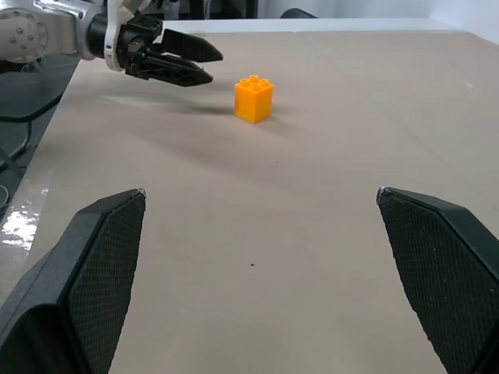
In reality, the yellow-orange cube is 4.1 centimeters wide.
